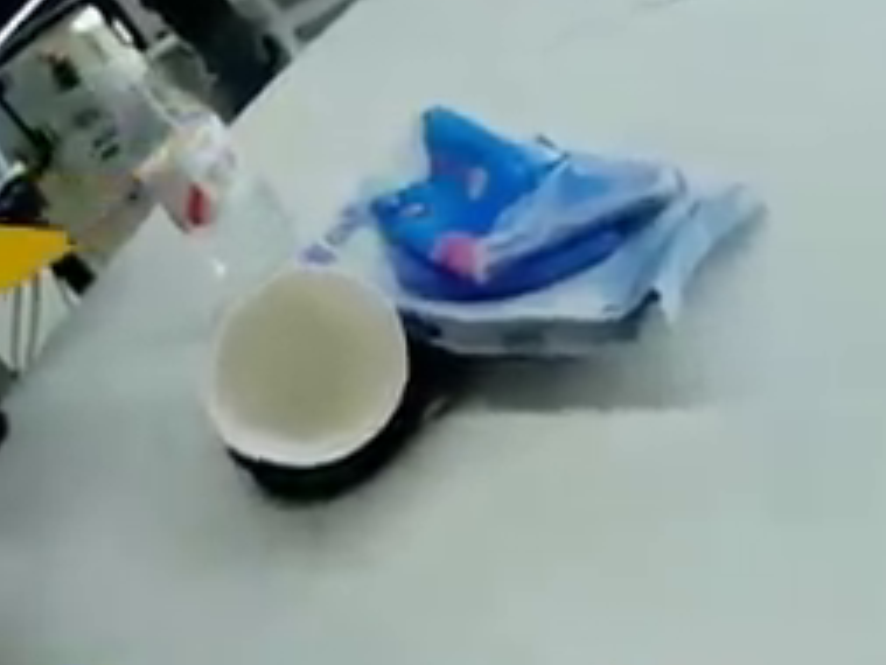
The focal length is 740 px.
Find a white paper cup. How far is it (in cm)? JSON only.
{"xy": [309, 358], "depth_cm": 27.7}
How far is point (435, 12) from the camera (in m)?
0.815
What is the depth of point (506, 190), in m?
0.311
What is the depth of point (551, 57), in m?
0.500
